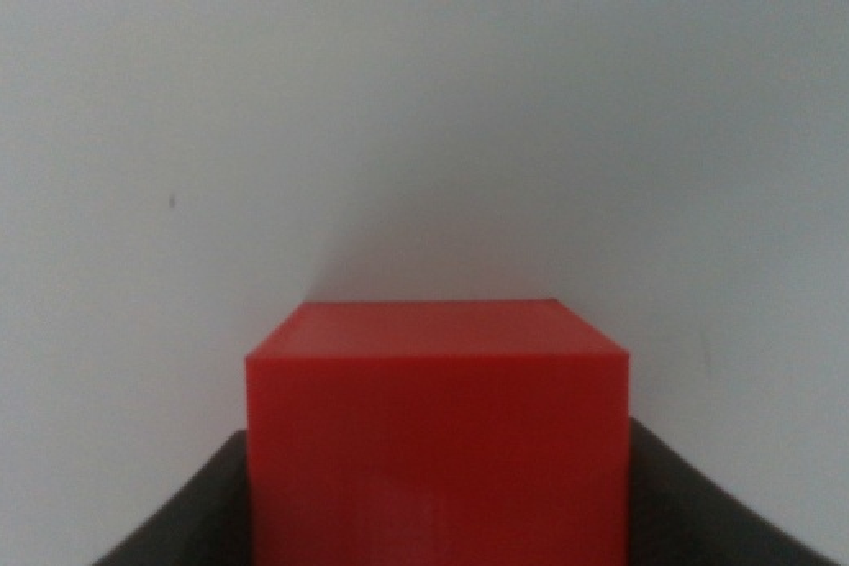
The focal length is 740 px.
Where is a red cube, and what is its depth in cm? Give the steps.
Pixel: (438, 409)
Endpoints: (249, 445), (628, 445)
Span in pixels = 628 − 249 = 379 px
Real span ≈ 5.2 cm
Distance = focal length × real span / span in pixels = 740 × 5.2 / 379 = 10.2 cm
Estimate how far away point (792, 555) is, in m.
0.08
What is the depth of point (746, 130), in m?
0.15
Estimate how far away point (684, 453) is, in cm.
15.8
